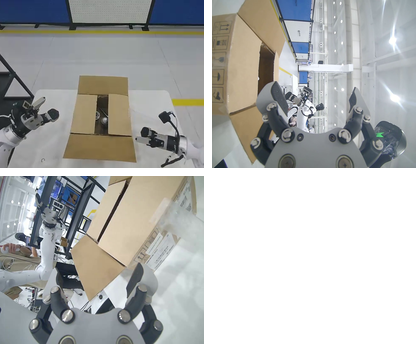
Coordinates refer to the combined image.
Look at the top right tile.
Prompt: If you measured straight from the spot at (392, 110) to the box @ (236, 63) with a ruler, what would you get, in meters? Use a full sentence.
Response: The distance separating the spot at (392, 110) and the box @ (236, 63) is roughly 5.225 m.

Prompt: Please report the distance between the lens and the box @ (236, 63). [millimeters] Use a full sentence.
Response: The camera sees the box @ (236, 63) at a depth of 162 mm.

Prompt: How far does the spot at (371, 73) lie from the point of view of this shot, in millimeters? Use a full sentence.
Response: The estimated depth of the spot at (371, 73) from the camera is 4404 mm.

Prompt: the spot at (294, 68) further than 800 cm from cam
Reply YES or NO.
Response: NO

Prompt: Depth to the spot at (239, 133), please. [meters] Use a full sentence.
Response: The spot at (239, 133) appears at a camera distance of 0.154 m.

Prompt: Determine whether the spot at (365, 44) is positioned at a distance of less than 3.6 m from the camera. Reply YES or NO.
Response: NO

